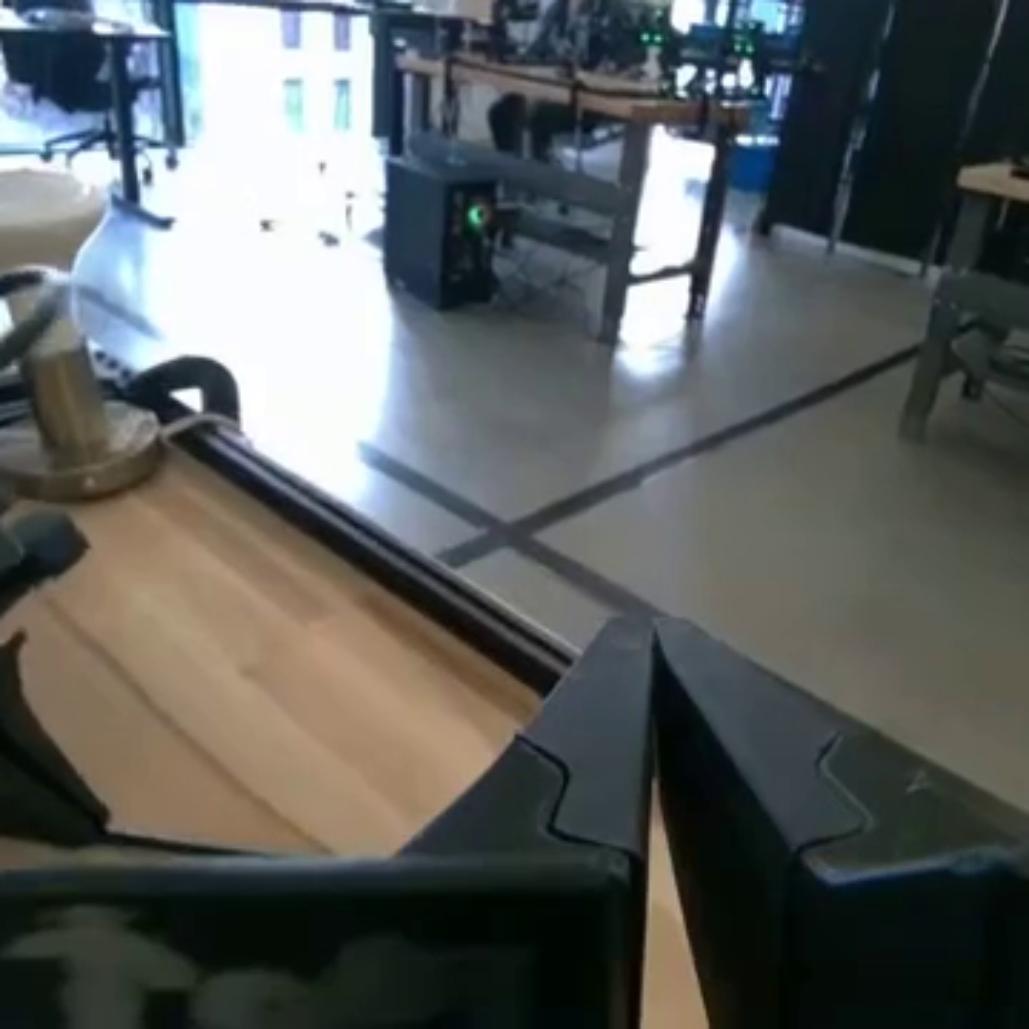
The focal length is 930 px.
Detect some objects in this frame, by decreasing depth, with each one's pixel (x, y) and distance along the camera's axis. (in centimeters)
black office chair: [64, 70], 395.2 cm
black computer tower: [438, 227], 335.6 cm
wooden workbench: [607, 95], 306.4 cm
black desk: [621, 101], 302.9 cm

